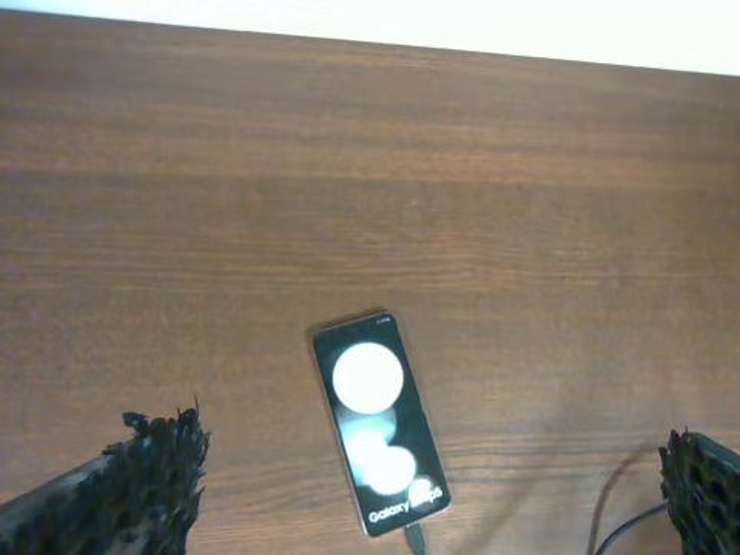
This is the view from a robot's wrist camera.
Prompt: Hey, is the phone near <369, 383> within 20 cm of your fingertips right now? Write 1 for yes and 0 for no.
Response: 0

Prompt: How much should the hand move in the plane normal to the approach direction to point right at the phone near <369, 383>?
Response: left by 6.0 cm, down by 18.3 cm

